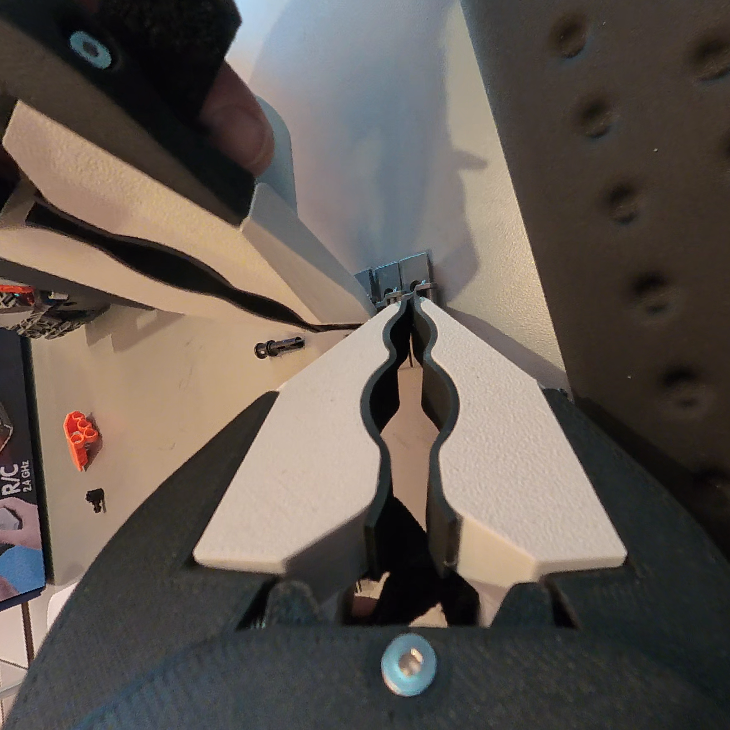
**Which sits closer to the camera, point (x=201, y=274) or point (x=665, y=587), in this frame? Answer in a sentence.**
Point (x=665, y=587) is closer.

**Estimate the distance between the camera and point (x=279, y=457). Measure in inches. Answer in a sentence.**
Point (x=279, y=457) sits about 3.2 inches away.

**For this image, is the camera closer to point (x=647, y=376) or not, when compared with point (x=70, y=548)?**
Yes.

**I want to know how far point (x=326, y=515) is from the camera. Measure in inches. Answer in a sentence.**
Its depth is about 2.8 inches.

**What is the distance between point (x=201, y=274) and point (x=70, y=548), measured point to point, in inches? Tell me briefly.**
Roughly 12.9 inches in a straight line.

